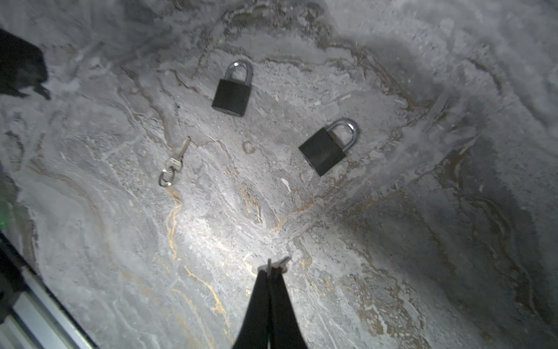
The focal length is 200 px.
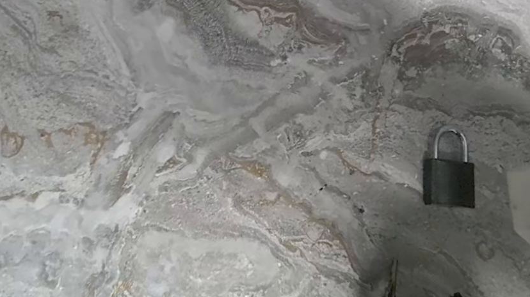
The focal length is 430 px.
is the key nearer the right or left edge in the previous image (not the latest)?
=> Left
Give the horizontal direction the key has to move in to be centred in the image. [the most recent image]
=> Left
